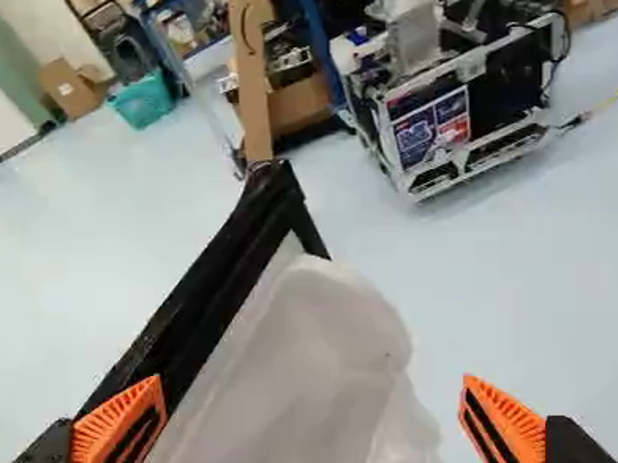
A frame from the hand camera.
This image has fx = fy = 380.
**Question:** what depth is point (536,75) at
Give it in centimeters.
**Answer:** 126.9

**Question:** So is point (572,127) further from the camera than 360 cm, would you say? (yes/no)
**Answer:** No

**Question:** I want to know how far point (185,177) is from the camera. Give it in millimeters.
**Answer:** 2572

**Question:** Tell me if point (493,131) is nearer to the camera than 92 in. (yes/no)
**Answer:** Yes

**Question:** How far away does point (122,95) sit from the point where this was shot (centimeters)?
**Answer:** 374.0

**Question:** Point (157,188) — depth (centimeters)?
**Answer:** 261.5

